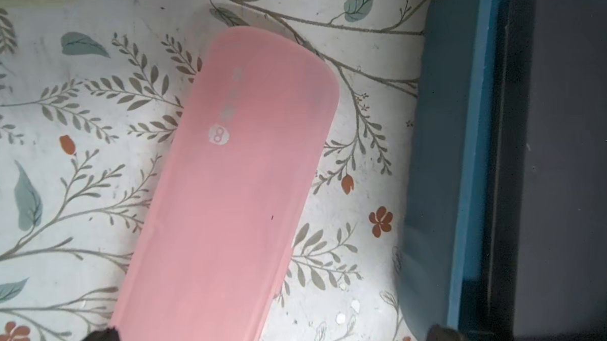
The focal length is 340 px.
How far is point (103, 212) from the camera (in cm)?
17.7
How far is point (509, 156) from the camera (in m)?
0.196
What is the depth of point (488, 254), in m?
0.208
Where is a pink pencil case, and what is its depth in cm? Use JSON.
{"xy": [230, 224], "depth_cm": 18.8}
